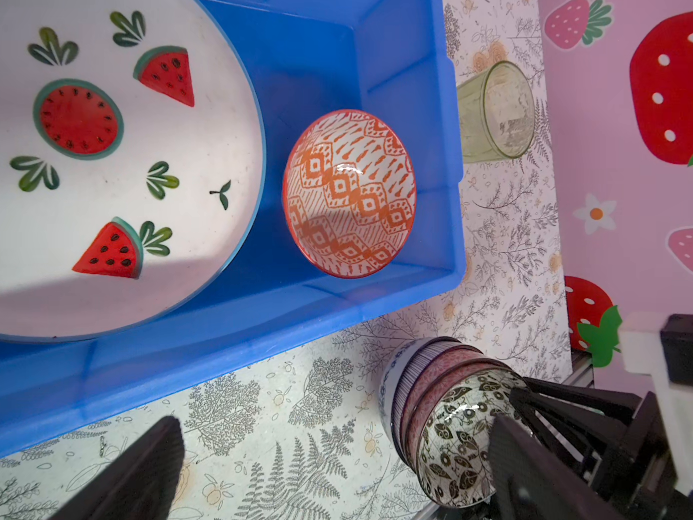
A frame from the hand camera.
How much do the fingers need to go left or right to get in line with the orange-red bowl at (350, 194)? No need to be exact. Right 14 millimeters.
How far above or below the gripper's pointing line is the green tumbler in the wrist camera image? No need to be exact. Up 53 millimeters.
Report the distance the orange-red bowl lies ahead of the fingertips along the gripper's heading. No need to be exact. ~228 millimeters.
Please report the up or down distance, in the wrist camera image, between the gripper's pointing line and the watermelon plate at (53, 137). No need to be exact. Up 54 millimeters.
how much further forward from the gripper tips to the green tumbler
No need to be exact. ~256 millimeters.
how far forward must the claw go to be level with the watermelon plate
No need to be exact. ~130 millimeters.
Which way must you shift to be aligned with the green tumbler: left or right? Right.
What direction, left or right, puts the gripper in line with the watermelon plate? Left.
